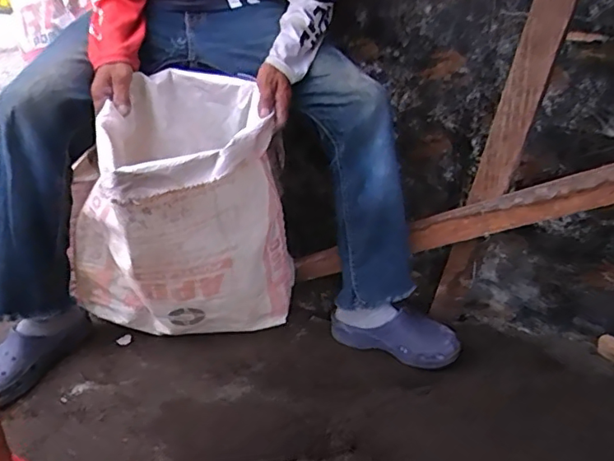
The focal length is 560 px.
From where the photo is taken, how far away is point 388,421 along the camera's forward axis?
0.737 m

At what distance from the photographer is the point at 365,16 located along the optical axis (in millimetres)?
1150

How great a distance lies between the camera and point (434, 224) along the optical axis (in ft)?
3.440

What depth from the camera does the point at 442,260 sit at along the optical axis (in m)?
1.213

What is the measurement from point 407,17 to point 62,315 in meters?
0.855

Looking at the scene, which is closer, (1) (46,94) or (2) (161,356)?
(1) (46,94)

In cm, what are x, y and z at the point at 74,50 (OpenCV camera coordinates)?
(-37.5, -29.0, 90.3)

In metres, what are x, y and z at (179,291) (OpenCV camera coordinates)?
(-0.211, 0.102, 0.926)

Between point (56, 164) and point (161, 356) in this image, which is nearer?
point (56, 164)

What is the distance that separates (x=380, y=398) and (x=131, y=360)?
18.78 inches

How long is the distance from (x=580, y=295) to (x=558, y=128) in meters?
0.334

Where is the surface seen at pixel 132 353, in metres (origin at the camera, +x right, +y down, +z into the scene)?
(-0.320, 0.225, 1.023)

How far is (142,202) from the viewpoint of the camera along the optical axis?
0.775 m

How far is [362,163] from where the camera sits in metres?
0.959

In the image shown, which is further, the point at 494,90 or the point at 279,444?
the point at 494,90

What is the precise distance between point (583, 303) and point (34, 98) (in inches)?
40.83

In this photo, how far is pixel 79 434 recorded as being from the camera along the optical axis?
0.868 meters

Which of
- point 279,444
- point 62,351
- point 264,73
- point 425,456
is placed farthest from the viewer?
point 62,351

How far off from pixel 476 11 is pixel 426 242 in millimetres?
425

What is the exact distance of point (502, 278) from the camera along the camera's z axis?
1.187 metres

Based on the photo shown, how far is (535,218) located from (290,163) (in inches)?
23.62

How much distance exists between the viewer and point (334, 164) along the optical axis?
97.4 centimetres

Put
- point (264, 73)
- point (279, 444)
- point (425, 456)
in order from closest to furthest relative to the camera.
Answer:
point (425, 456) < point (279, 444) < point (264, 73)
